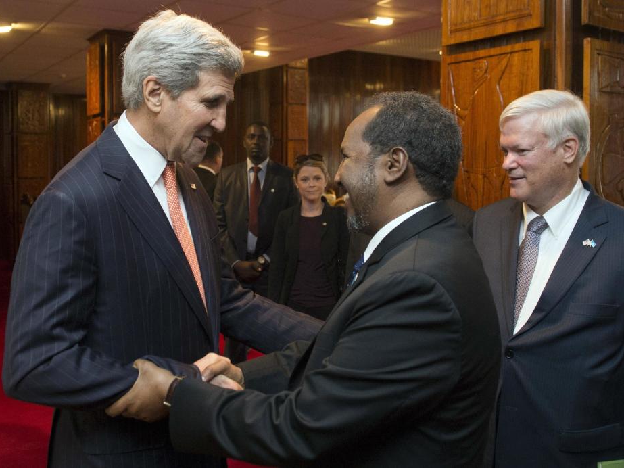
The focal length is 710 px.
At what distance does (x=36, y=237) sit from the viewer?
1554 mm

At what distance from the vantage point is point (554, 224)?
2270mm

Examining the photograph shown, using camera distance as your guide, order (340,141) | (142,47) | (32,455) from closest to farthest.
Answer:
(142,47) → (32,455) → (340,141)

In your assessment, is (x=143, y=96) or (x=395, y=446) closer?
(x=395, y=446)

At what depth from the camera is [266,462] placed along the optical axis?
1.41m

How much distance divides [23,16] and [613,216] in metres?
6.68

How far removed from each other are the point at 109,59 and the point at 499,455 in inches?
274

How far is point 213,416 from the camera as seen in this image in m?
1.47

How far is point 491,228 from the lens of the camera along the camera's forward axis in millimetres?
2469

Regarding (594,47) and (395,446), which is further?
(594,47)

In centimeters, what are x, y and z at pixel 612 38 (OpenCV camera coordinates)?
(136, -89, 323)

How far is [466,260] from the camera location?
145 cm

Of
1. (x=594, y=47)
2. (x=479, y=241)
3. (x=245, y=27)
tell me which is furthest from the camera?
(x=245, y=27)

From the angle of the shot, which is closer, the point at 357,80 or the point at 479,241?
the point at 479,241

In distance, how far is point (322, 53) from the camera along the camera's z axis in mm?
9422

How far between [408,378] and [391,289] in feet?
0.55

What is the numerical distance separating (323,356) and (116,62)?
7.25 m

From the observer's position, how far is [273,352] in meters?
2.12

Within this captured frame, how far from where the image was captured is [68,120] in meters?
15.1

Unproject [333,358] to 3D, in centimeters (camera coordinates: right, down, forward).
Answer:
(4, 24, 138)

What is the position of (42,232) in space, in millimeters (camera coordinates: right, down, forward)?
(-590, -4, 1555)

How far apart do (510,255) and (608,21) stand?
149 cm

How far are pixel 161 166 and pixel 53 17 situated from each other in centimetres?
624
